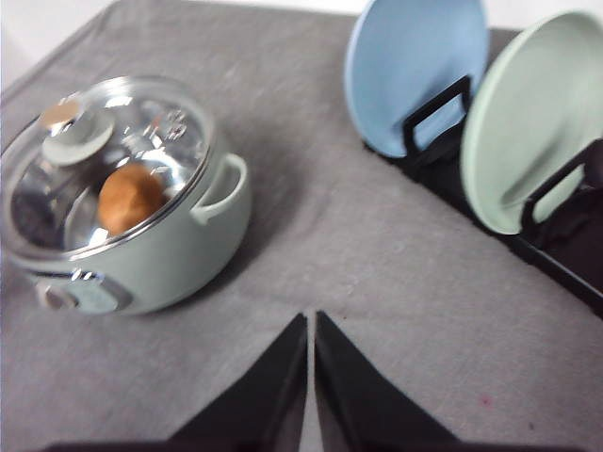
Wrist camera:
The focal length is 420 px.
The z-distance from the camera to the point at 144,387 is 0.422 meters.
The camera is separated from the point at 48,68 by 0.827 meters.
The camera sees the point at 319,326 at a depth of 0.125 meters.
The point at 450,218 appears at a camera distance of 0.472 meters.
Seen from the camera, the point at 365,217 lies at a depth of 0.493 meters.
In camera coordinates, the point at 280,296 has a depth of 0.453 meters.
Judging by eye, the point at 180,367 is 0.427 meters from the camera.
